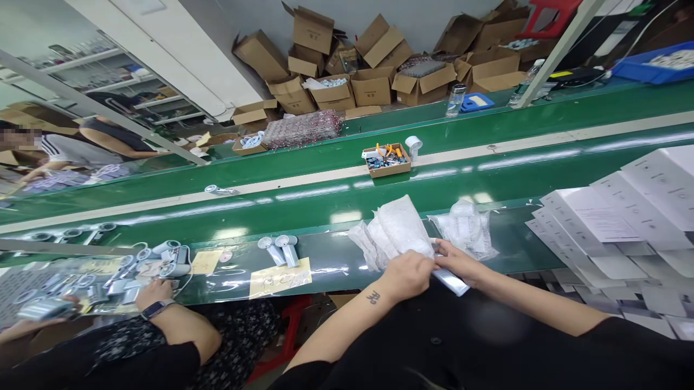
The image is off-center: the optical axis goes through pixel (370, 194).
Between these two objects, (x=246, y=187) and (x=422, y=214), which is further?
(x=246, y=187)

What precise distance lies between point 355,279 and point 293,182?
2.111 ft

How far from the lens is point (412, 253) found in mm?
329

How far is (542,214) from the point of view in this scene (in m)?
0.501

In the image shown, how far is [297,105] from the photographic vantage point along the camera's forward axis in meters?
2.702

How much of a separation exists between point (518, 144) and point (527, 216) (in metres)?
0.472

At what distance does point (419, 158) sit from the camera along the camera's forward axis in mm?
836

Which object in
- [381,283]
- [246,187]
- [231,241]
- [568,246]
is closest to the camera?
[381,283]

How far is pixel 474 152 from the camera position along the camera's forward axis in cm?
81.1

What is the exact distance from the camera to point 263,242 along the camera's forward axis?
2.071 ft

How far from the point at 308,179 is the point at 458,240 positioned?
726mm

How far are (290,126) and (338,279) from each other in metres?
1.149

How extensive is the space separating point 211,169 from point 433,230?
1.685 metres

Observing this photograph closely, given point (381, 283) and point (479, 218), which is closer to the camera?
point (381, 283)

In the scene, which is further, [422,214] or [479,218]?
[422,214]

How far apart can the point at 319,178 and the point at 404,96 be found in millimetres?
2338

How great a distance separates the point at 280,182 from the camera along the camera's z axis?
0.873m

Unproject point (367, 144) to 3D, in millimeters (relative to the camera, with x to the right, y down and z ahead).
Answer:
(-18, -455, 1172)

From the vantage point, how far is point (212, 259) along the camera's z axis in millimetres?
702

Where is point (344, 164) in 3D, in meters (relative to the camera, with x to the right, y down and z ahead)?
(-0.207, -0.332, 1.393)

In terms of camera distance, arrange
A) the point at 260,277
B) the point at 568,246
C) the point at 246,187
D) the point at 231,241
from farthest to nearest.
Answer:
1. the point at 246,187
2. the point at 231,241
3. the point at 260,277
4. the point at 568,246

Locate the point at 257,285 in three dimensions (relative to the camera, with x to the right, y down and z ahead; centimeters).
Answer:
(-40.0, 42.9, 60.1)

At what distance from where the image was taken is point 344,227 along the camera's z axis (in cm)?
67.0
